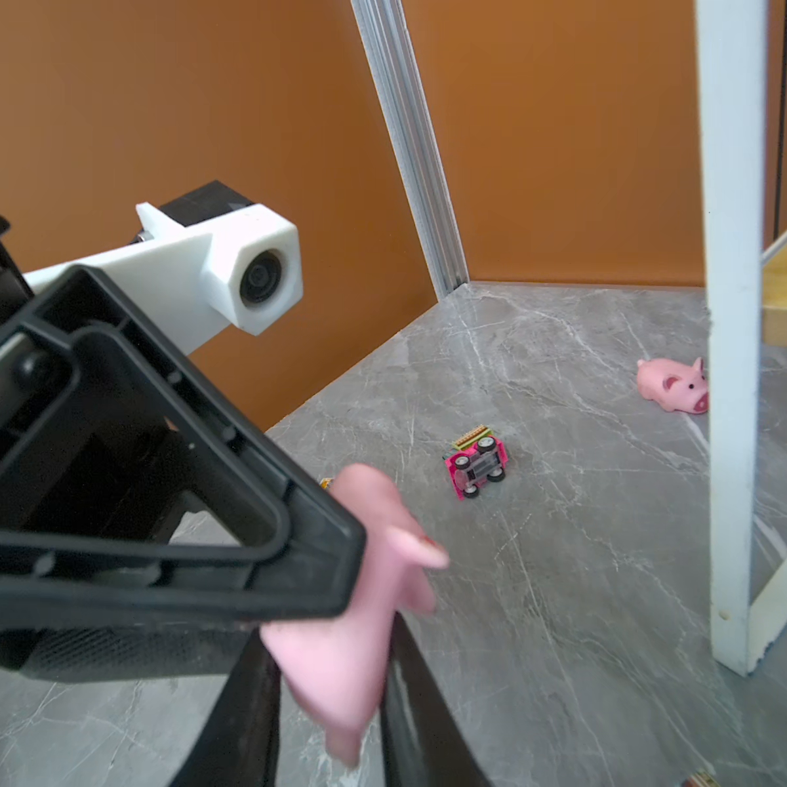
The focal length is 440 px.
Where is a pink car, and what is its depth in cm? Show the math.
Pixel: (477, 460)
Edge pixels: (450, 478), (503, 444)
Apparent size = sqrt((503 - 450)^2 + (478 - 444)^2) = 63 px
Actual size ≈ 4.6 cm
Distance = focal length * actual size / apparent size = 440 * 4.6 / 63 = 32.1 cm
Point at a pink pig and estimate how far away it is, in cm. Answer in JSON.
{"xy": [328, 654], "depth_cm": 7.6}
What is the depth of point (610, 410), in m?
0.338
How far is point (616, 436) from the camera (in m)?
0.316
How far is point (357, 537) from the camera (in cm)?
7.7
